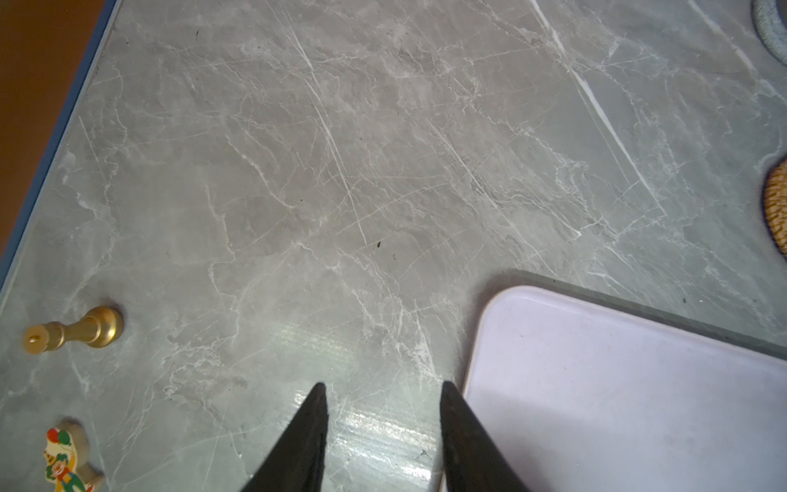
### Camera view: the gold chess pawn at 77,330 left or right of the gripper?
left

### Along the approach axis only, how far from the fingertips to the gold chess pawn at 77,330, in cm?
8.5

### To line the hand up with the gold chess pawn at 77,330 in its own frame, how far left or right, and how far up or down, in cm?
left 21.8, down 5.3

